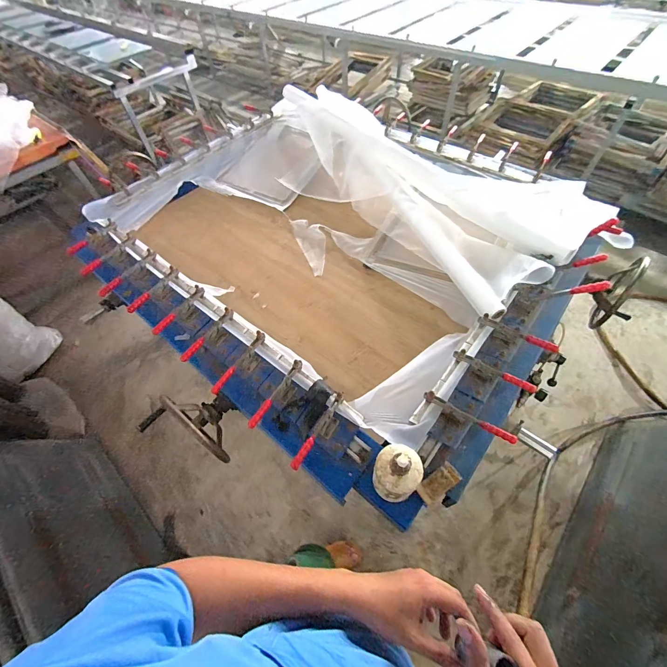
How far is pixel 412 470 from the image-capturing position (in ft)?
2.114

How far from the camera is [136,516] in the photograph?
1.366m

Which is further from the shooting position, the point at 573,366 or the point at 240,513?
the point at 573,366

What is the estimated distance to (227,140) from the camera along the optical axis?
5.493 feet

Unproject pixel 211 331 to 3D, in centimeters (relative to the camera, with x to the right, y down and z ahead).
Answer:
(-37.9, -0.5, 98.0)

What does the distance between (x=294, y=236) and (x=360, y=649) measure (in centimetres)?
128.7

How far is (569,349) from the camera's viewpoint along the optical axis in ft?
5.543

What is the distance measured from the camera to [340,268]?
1.252 meters

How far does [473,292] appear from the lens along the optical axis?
3.258 ft

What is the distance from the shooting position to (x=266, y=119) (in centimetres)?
175.1

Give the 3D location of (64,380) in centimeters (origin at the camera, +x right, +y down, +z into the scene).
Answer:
(-148.2, 26.0, 174.2)

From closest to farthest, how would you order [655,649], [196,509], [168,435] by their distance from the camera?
1. [655,649]
2. [196,509]
3. [168,435]

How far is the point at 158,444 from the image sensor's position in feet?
4.901

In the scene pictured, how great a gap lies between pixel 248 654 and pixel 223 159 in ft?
6.045

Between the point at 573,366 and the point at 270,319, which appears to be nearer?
the point at 270,319

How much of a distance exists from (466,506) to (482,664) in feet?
3.879

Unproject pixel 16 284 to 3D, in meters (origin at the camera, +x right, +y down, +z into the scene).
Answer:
(-1.967, -0.305, 1.963)

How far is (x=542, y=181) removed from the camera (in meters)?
1.273

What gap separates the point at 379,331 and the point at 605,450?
1.157 meters

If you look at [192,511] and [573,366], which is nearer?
[192,511]

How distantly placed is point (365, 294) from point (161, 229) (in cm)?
95.2

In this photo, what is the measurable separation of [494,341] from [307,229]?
87.5 centimetres

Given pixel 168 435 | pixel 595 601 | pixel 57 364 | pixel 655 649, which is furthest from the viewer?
pixel 57 364
